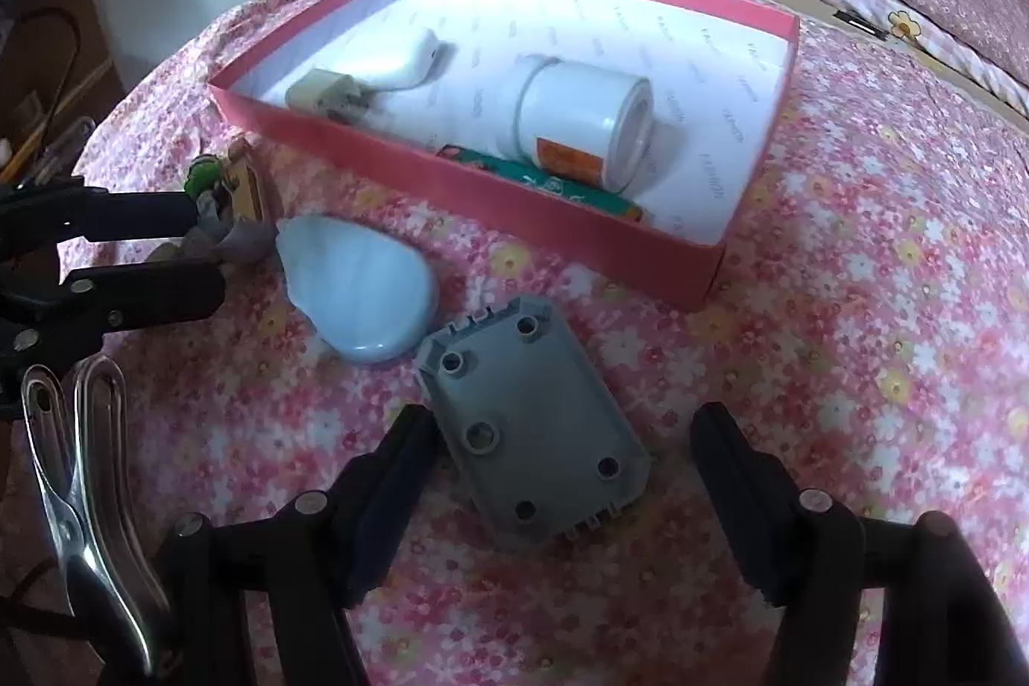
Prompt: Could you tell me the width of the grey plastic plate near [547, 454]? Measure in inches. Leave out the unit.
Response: 1.8

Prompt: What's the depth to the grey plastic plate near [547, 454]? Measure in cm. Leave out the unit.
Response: 11.3

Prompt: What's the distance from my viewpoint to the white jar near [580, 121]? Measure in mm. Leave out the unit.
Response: 129

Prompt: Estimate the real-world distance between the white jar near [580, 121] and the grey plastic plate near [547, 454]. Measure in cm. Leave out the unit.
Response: 9.4

